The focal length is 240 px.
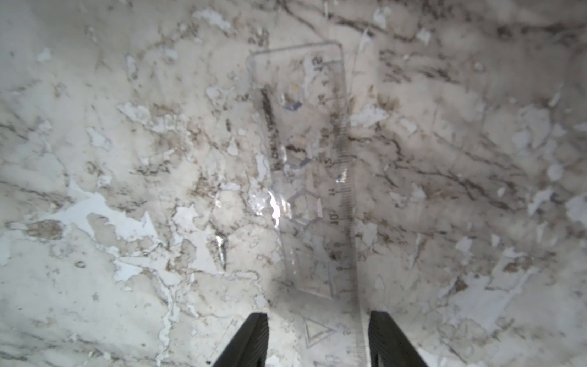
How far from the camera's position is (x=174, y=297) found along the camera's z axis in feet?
0.369

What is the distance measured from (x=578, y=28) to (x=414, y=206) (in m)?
0.067

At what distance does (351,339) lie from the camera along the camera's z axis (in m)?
0.103

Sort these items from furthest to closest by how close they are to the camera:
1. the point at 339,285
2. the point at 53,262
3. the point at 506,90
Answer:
the point at 53,262
the point at 339,285
the point at 506,90

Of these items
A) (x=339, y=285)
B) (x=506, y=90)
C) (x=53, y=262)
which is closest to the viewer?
(x=506, y=90)

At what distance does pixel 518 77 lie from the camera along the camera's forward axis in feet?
0.231

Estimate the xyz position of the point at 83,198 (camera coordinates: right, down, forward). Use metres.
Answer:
(-0.087, 0.006, 0.106)

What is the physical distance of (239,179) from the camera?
9.3 centimetres

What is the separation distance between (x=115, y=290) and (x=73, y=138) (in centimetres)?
6.5

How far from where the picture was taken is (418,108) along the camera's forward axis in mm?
77

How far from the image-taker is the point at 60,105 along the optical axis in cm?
9.8

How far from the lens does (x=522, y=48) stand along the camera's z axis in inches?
2.70

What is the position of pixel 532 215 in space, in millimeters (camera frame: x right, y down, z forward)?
(86, 11, 79)

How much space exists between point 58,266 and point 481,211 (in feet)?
0.598

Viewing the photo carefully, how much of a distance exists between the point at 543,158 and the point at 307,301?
0.327ft

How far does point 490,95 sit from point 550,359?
0.108 metres

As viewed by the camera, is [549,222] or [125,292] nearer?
[549,222]

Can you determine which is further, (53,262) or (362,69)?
(53,262)

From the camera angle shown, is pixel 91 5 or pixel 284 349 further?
pixel 284 349

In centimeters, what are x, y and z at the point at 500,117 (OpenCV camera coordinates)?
(6.8, -2.0, 7.4)

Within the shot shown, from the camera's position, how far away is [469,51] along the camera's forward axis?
0.071 metres

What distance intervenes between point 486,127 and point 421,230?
0.039 m

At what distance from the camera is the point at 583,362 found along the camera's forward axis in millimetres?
88
